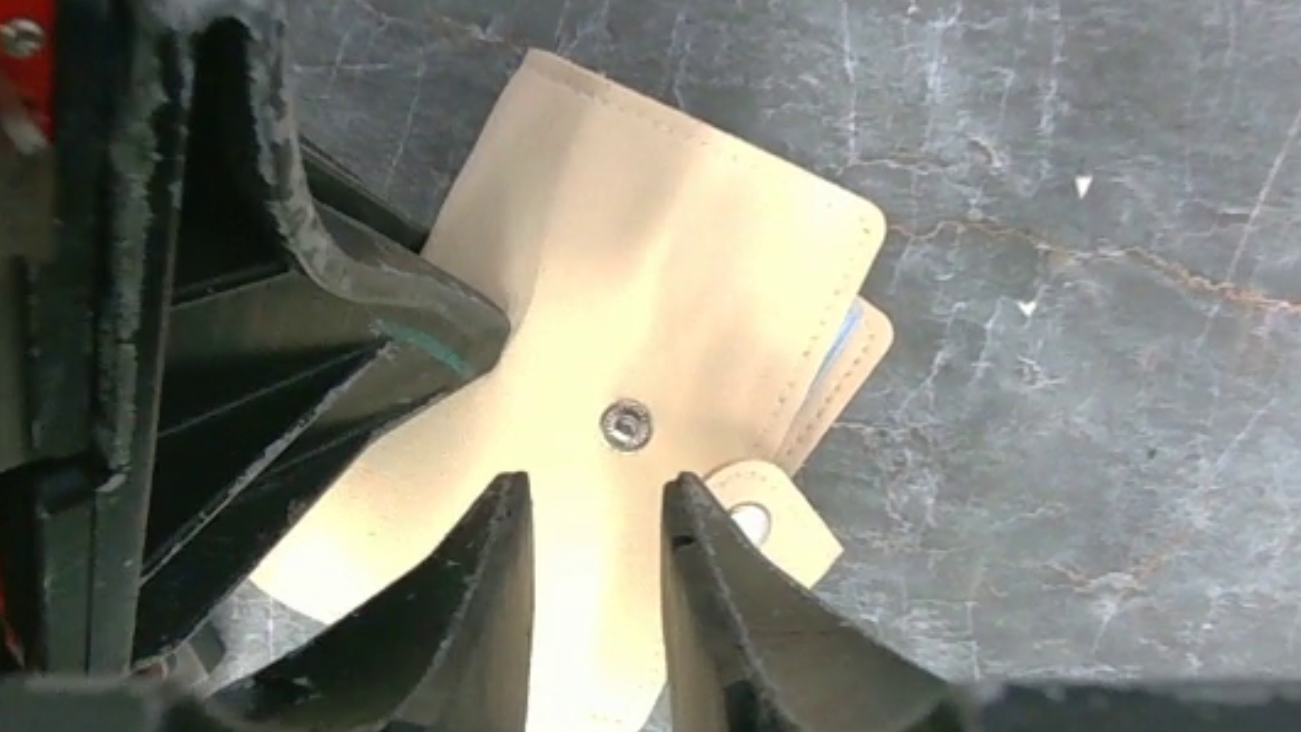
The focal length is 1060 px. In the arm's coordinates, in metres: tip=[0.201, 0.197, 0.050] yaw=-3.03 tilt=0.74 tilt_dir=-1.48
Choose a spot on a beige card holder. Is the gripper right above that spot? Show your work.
Beige card holder: pixel (668, 254)
Going straight down, the gripper lands at: (594, 437)
Error right in the image ~ 0.013 m
Error up in the image ~ 0.032 m
Image right, in the arm's axes = (cos(yaw), sin(yaw)) = (cos(-3.03), sin(-3.03)) = (-0.994, -0.111)
Image up, in the arm's axes = (-sin(yaw), cos(yaw)) = (0.111, -0.994)
Move = error right * image right + error up * image up = 0.013 * (-0.994, -0.111) + 0.032 * (0.111, -0.994) = (-0.009, -0.033) m
Target = tip + move = (0.201, 0.197) + (-0.009, -0.033) = (0.192, 0.164) m
Distance to move = sqrt((-0.009)**2 + (-0.033)**2) = 0.034 m
Lined up (within 0.02 m)? 0.034 >= 0.02, so no
